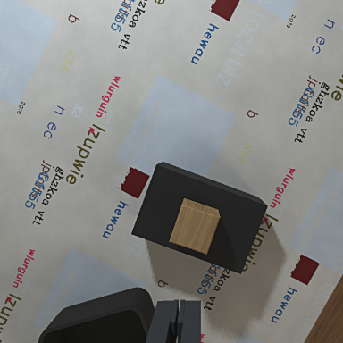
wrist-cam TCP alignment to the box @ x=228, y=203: right 3.9 centimeters and up 1.7 centimeters
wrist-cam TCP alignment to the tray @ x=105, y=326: left 11.4 centimeters and down 15.3 centimeters
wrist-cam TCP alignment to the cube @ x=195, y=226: right 0.4 centimeters and up 0.1 centimeters
